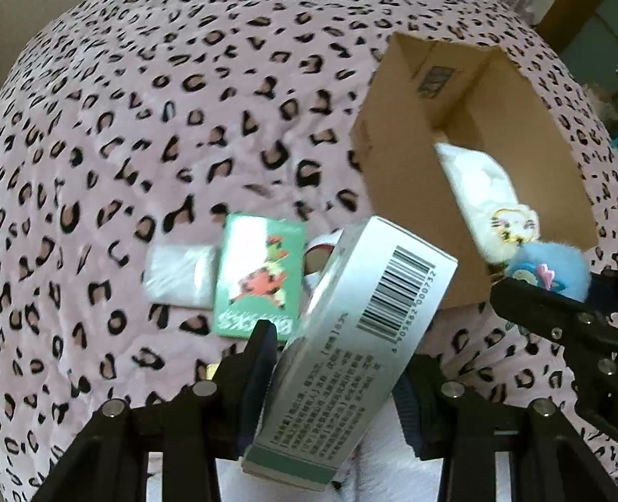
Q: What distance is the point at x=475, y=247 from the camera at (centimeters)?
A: 17.4 centimeters, roughly.
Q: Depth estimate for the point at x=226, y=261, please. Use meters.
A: About 0.281 meters.
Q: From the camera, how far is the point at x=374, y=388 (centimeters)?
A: The point at x=374, y=388 sits about 8.4 centimeters away.
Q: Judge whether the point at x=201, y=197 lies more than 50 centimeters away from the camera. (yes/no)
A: No
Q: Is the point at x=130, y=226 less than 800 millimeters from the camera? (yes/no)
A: Yes
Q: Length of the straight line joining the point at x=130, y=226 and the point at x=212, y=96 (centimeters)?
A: Approximately 19.5 centimeters.
